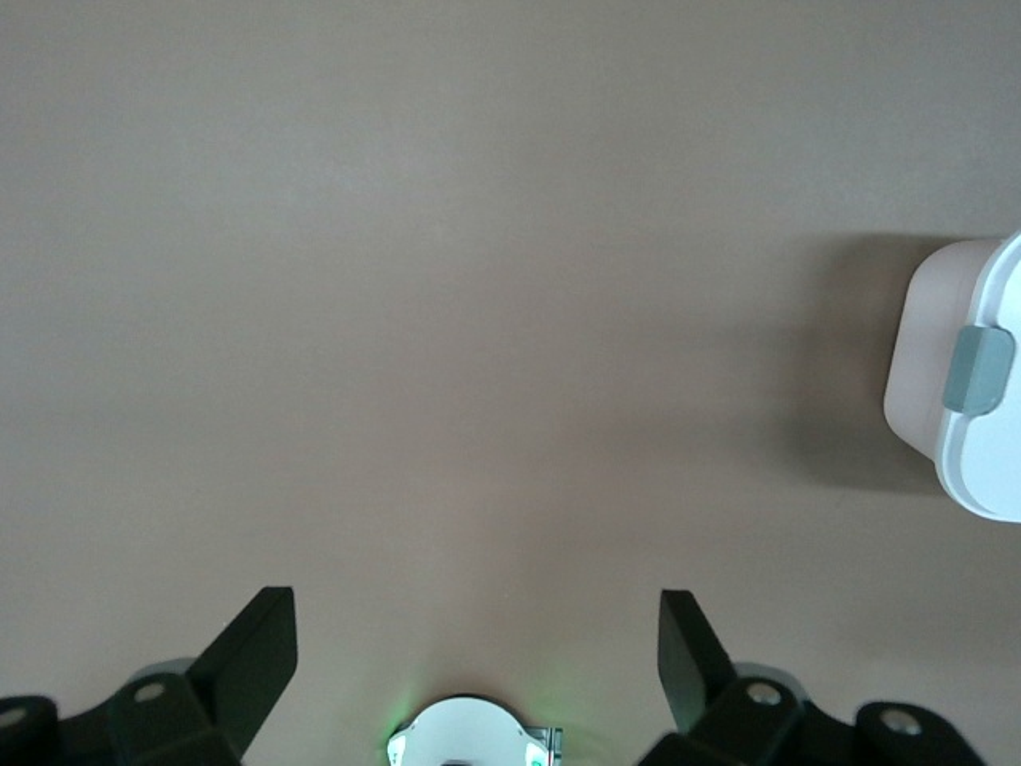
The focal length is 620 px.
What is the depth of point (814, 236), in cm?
57.9
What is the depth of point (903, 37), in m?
0.537
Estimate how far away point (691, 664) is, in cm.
11.8
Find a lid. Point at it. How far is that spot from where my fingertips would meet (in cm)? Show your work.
Where the fingertips would meet: pixel (476, 623), depth ≈ 16.4 cm
Lid: pixel (980, 431), depth ≈ 46.0 cm
Ahead = object depth − fingertip depth = 46.0 − 16.4 = 29.6 cm
Right of the fingertips ≈ 35.9 cm
Down from the fingertips ≈ -3.1 cm
Distance = √(ahead² + right² + down²) = √(29.6² + 35.9² + (-3.1)²) = 46.6 cm
